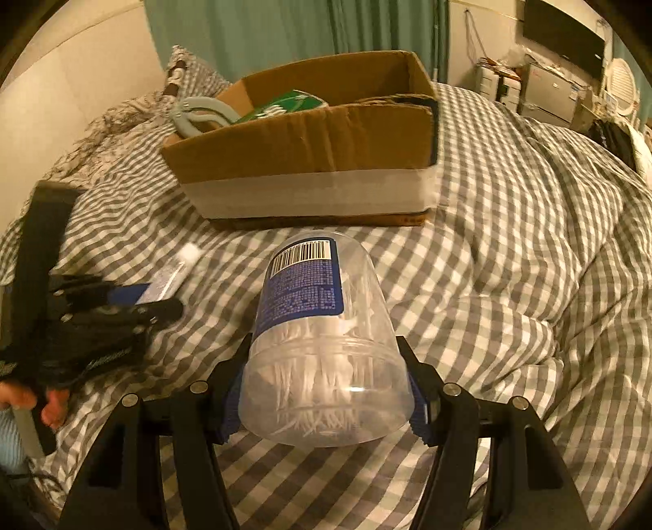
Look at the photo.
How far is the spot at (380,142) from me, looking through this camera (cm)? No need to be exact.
13 cm.
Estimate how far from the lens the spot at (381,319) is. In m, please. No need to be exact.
0.10 m.
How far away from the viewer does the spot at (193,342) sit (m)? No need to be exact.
0.17 m.
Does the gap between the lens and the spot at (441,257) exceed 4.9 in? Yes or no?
Yes.
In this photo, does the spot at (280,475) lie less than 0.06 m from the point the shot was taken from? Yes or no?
No.
